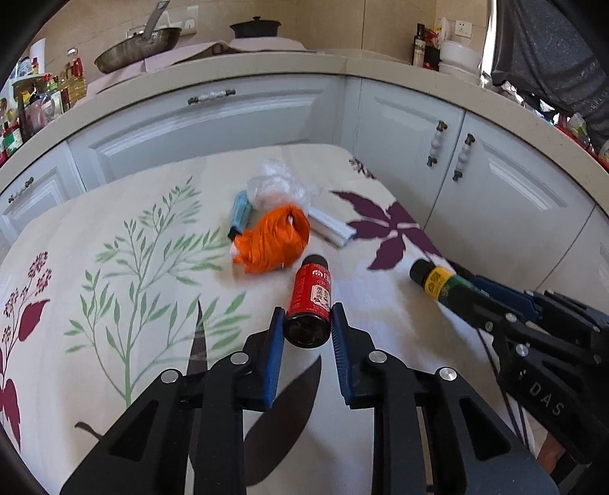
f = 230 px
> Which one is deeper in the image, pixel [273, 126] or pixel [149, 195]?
pixel [273, 126]
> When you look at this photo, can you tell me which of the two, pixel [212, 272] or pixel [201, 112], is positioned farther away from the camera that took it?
pixel [201, 112]
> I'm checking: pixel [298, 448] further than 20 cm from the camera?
no
